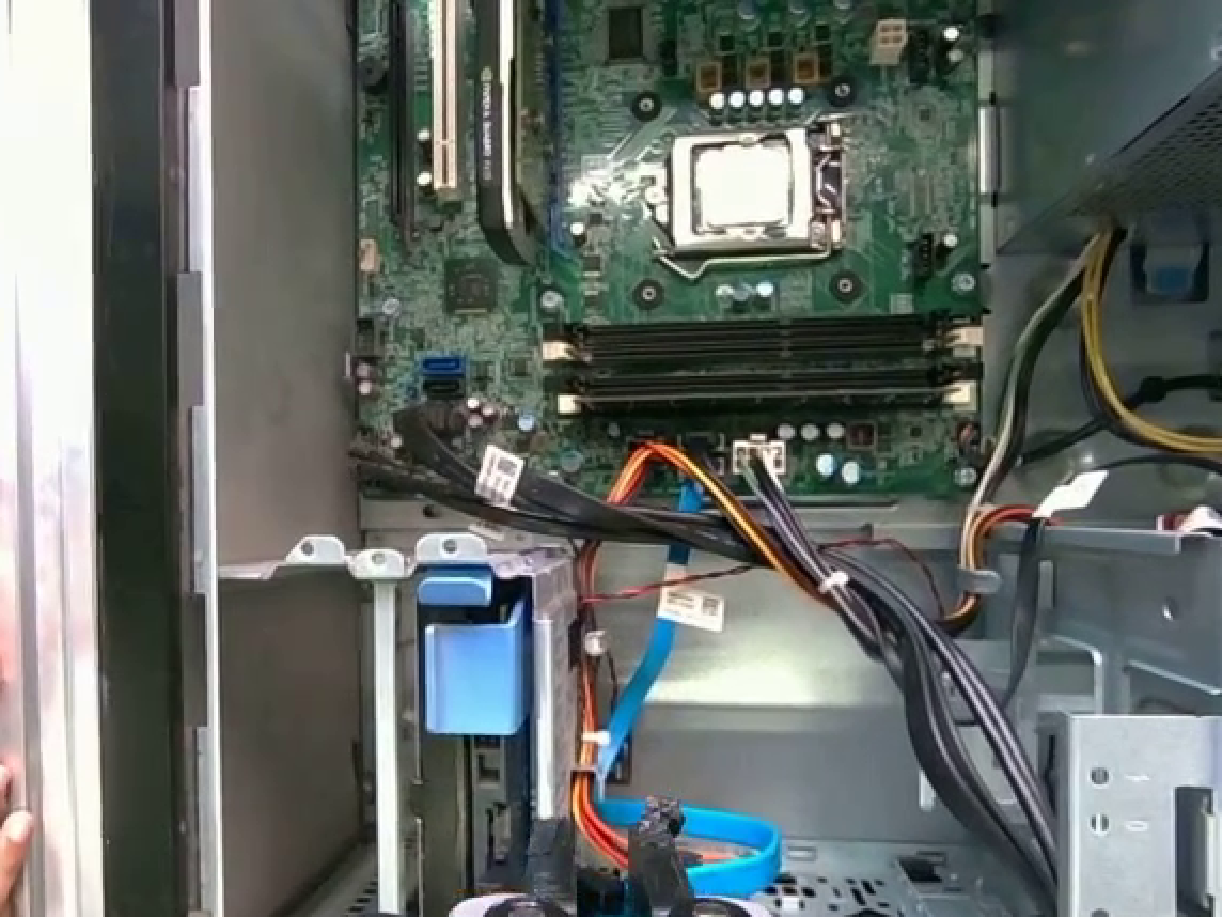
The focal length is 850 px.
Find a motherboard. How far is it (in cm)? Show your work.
Position in the image: (682, 223)
Edge pixels: (359, 251), (979, 251)
Span in the image = 979 - 359 = 620 px
Real span ≈ 24.0 cm
Distance from the camera = focal length · real span / span in the image = 850 · 24.0 / 620 = 32.9 cm
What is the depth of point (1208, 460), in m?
0.251
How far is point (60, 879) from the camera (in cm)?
39.3
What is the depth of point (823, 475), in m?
0.322
